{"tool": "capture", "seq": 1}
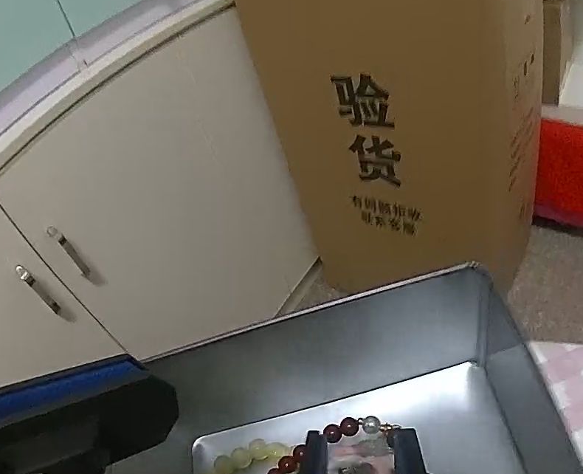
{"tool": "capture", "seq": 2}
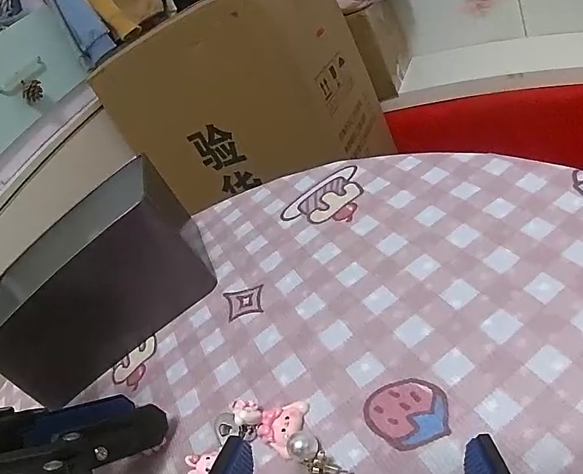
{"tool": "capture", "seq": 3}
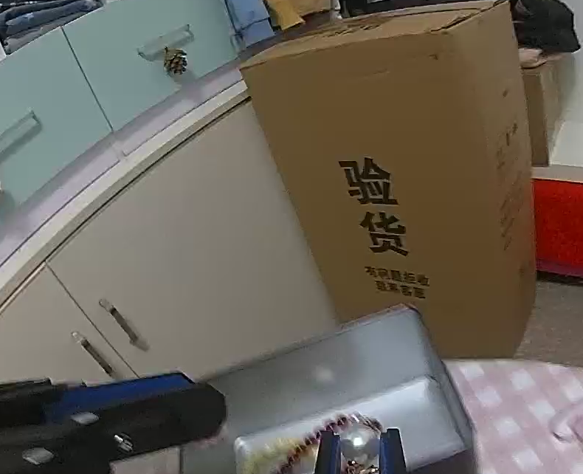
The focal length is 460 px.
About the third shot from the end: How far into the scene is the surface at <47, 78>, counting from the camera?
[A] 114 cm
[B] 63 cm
[B] 63 cm
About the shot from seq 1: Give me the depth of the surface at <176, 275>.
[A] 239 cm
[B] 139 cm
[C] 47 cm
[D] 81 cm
[D] 81 cm
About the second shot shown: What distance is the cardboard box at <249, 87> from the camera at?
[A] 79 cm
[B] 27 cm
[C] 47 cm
[A] 79 cm
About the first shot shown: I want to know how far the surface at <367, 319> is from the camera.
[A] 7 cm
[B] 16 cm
[B] 16 cm
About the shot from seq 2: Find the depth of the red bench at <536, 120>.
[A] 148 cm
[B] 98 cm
[B] 98 cm
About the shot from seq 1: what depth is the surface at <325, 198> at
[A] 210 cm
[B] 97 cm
[B] 97 cm
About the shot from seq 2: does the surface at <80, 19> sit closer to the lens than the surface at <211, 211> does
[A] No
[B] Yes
[A] No
